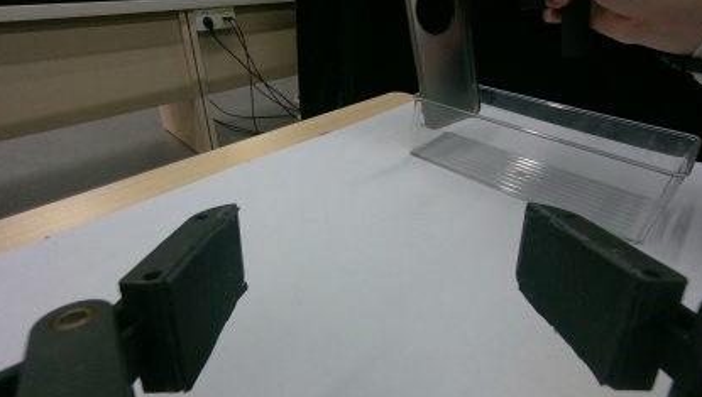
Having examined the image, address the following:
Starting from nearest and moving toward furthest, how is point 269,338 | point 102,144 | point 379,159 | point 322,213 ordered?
point 269,338 → point 322,213 → point 379,159 → point 102,144

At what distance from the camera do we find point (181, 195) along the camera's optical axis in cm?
37.0

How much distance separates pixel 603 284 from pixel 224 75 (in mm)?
1794

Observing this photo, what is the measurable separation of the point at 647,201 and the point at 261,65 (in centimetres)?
169.2

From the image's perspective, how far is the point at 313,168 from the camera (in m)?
0.43

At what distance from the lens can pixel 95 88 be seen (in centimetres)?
137.0

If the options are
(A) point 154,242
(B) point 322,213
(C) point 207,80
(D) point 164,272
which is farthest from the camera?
(C) point 207,80

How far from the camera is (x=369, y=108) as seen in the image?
2.040ft

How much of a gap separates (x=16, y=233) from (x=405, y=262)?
1.174 feet

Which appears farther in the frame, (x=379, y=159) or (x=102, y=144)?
(x=102, y=144)

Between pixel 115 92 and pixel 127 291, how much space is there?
1.68m

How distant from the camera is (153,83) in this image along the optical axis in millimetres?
1503

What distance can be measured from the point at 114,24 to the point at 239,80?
0.51 metres

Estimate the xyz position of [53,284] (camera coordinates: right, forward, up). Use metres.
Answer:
(-0.217, 0.267, -0.063)

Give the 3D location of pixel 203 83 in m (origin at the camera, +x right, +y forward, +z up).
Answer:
(-0.651, 1.623, 0.510)

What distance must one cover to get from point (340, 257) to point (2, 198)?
1.85 metres

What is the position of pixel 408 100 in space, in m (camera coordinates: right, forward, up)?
(0.105, 0.672, 0.180)

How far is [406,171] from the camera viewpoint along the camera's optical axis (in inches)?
16.76

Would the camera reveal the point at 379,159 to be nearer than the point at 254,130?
Yes

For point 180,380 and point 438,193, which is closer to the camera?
point 180,380

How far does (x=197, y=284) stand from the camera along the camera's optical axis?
0.07 m

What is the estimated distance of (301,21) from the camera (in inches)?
58.06

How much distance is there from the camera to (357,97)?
159.8 centimetres
